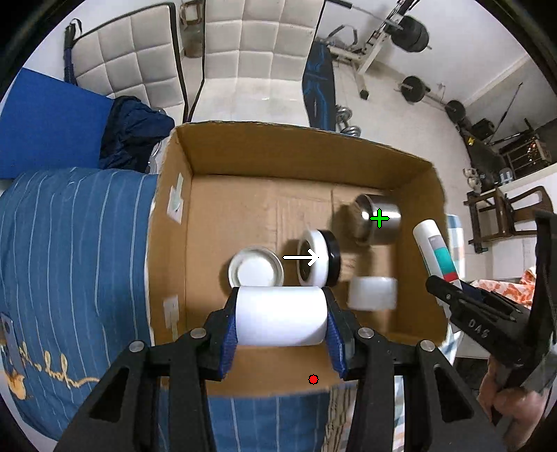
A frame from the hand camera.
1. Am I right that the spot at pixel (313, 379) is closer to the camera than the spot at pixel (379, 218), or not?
Yes
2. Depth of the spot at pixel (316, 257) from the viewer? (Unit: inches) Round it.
9 inches
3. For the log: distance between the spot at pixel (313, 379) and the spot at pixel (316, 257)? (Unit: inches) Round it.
5 inches
